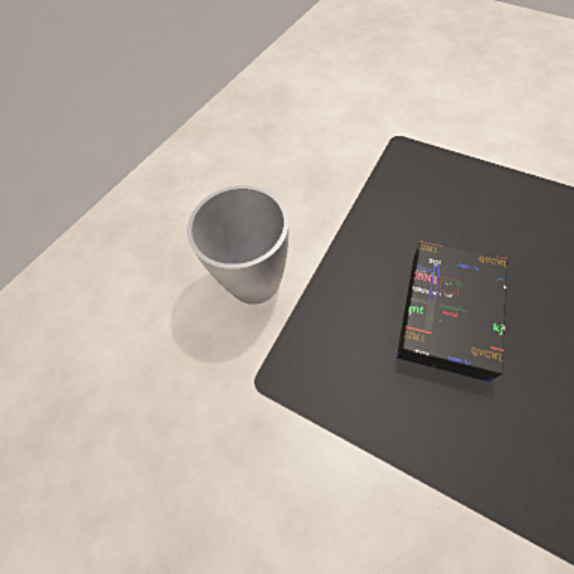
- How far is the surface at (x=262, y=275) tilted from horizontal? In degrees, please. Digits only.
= 84
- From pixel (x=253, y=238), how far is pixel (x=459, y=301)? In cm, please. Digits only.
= 19.3
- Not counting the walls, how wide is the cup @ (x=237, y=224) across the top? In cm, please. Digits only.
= 7.2
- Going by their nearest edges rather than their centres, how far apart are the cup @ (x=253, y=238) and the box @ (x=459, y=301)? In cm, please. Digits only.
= 11.3
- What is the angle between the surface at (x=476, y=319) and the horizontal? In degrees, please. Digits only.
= 0
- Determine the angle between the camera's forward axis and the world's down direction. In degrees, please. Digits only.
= 28
